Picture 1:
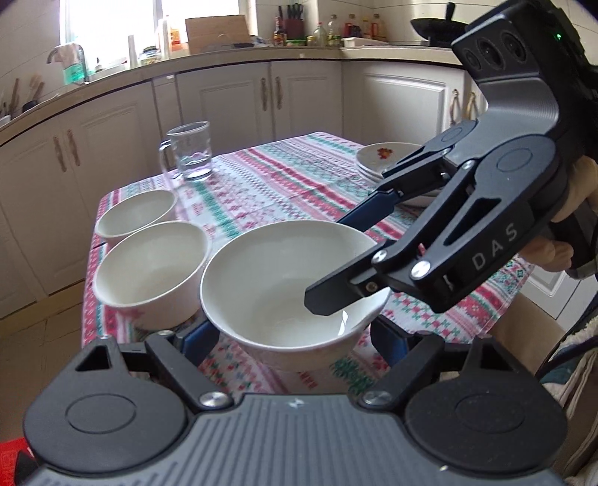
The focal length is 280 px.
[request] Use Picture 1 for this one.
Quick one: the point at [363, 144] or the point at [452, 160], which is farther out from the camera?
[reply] The point at [363, 144]
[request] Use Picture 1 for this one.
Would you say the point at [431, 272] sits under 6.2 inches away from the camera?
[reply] Yes
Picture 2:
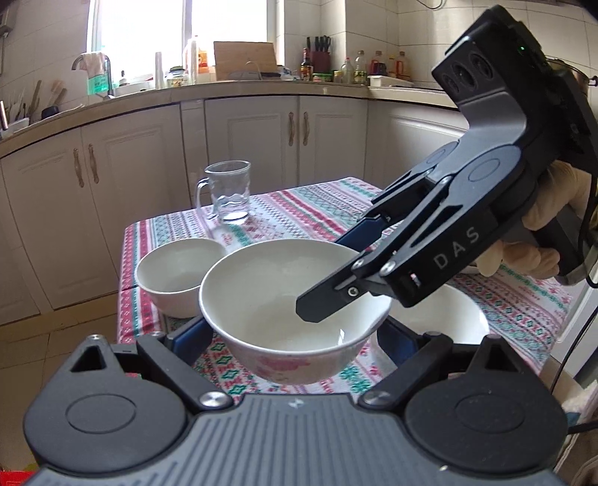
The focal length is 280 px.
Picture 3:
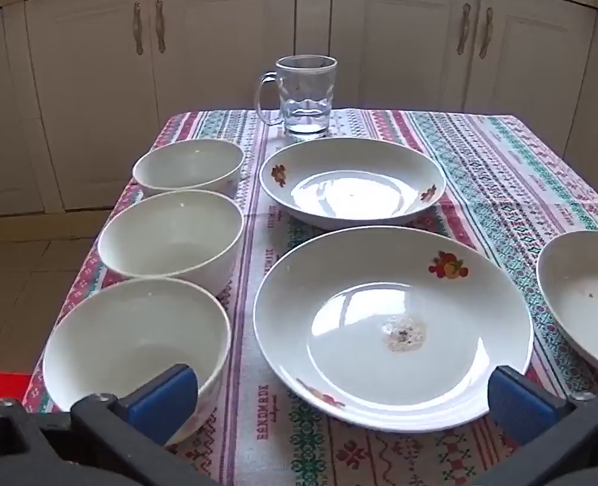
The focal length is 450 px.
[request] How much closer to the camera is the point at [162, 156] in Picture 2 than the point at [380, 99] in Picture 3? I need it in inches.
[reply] 10.6 inches
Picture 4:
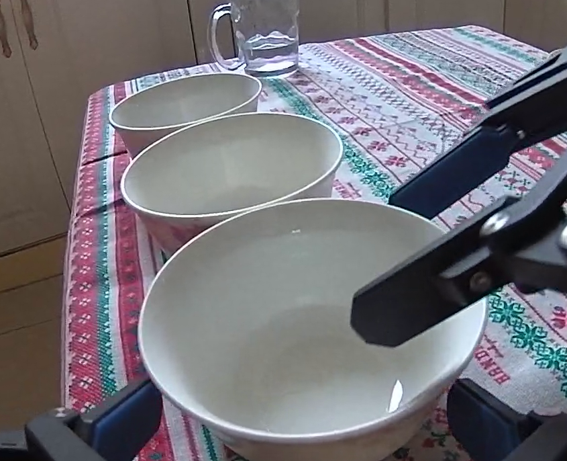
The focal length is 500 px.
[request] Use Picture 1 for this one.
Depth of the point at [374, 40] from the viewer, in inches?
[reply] ~43.4 inches
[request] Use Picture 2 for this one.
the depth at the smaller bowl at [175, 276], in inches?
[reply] ~12.4 inches
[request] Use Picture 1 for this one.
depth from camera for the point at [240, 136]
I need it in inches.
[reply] ~41.4 inches
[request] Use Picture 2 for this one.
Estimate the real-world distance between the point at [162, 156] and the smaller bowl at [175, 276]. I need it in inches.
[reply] ~29.1 inches
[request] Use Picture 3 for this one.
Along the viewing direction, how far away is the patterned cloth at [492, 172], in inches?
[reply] ~19.7 inches
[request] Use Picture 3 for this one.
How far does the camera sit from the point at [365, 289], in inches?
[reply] ~12.9 inches
